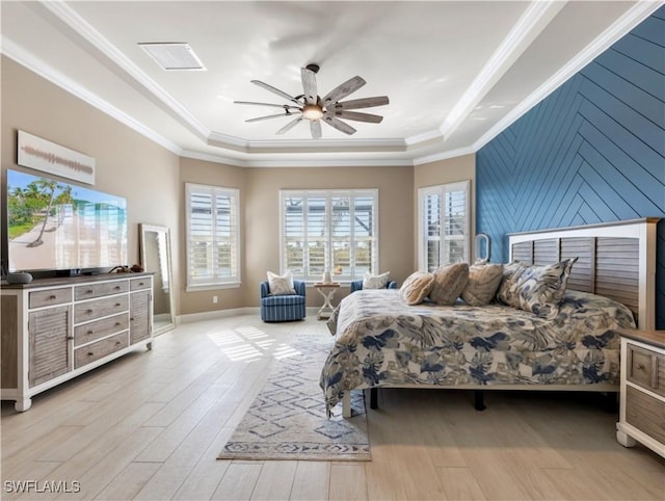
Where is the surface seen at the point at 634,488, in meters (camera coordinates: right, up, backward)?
(1.52, -1.20, -1.77)

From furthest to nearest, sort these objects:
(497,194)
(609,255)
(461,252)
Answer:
(461,252), (497,194), (609,255)

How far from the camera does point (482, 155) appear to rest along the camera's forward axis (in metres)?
5.38

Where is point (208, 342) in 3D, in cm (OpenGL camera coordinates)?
(-164, -121, -464)

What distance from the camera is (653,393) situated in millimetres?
1918

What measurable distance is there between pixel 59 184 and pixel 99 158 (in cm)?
88

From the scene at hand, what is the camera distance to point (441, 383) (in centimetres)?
251

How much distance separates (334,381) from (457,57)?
319 centimetres

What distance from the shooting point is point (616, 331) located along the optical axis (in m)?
2.36

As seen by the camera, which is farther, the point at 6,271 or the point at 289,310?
the point at 289,310

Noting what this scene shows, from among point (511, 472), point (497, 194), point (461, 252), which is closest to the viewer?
point (511, 472)

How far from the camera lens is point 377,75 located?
380 cm

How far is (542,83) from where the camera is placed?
3.55 m

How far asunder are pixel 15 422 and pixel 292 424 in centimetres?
194

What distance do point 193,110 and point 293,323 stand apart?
3.48 metres

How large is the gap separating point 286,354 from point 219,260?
296cm

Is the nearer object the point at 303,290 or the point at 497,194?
the point at 497,194

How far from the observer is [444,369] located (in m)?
2.50

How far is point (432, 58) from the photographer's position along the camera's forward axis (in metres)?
3.45

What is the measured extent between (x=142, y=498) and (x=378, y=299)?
2.33 m

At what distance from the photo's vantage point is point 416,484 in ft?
5.91

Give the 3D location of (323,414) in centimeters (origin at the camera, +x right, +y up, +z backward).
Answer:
(-6, -120, -258)
